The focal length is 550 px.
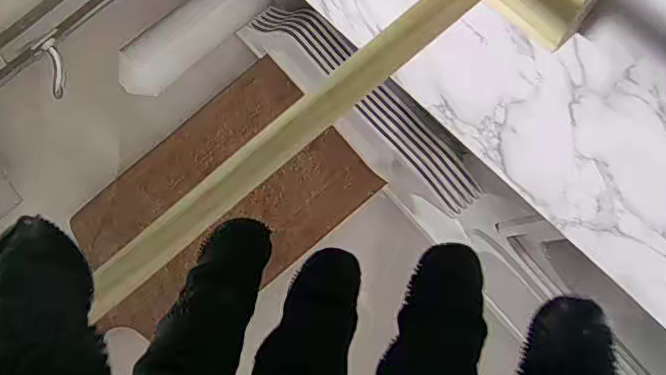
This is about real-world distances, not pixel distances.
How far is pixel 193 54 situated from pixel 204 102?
0.161 ft

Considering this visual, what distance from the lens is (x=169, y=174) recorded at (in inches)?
18.85

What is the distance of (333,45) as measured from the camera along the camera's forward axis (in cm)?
50.2

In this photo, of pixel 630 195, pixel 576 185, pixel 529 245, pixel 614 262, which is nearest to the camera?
pixel 630 195

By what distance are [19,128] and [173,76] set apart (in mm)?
157

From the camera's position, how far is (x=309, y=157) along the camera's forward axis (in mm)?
486

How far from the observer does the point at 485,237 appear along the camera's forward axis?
1.553 ft

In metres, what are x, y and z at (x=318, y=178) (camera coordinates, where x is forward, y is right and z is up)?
(0.485, -0.015, 0.008)

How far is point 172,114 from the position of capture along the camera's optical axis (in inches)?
19.37

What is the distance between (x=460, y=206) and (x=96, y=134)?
0.329 meters

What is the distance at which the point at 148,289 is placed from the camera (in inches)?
17.89

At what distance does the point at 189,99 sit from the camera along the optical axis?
496mm

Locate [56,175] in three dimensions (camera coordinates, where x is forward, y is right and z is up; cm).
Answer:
(47.0, -25.5, 1.1)

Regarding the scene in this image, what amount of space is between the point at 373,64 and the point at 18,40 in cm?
45.0

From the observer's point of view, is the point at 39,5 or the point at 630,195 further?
the point at 39,5

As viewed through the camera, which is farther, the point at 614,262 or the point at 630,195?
the point at 614,262

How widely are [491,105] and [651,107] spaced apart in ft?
0.380

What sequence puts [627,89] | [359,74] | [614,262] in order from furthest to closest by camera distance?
1. [614,262]
2. [627,89]
3. [359,74]

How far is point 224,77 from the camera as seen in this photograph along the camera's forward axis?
1.645ft

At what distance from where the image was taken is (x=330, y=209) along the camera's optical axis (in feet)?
1.583

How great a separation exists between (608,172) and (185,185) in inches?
12.51

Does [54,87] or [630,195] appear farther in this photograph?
[54,87]

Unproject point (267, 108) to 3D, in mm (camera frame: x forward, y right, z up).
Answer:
(491, -60, 71)
